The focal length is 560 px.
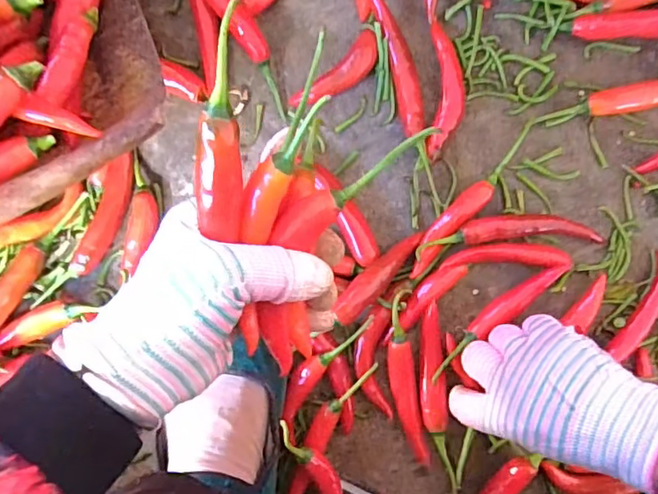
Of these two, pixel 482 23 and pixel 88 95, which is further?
pixel 482 23

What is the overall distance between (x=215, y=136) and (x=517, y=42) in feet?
0.892

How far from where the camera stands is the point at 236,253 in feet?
0.833

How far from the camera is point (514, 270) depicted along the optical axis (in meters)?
0.420

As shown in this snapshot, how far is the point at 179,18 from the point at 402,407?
0.327 meters

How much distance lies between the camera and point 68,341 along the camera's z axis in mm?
239

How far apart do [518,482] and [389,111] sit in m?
0.291

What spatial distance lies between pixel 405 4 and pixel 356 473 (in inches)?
13.97

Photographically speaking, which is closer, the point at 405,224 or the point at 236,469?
the point at 236,469

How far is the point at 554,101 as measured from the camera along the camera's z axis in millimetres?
411

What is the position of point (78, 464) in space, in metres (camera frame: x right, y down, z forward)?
(-0.101, 0.089, 0.232)

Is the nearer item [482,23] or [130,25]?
[130,25]

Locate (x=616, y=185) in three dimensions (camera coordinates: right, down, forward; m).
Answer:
(0.219, -0.046, 0.413)

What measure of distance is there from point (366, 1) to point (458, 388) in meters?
0.284

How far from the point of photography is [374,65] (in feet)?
1.357

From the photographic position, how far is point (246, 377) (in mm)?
387

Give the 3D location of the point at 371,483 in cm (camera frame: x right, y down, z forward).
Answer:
(3.4, 18.6, 42.8)

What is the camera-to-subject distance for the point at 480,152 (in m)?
0.418

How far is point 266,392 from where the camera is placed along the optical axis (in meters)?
0.393

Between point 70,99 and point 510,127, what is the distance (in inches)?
11.54

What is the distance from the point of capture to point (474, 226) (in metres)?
0.396
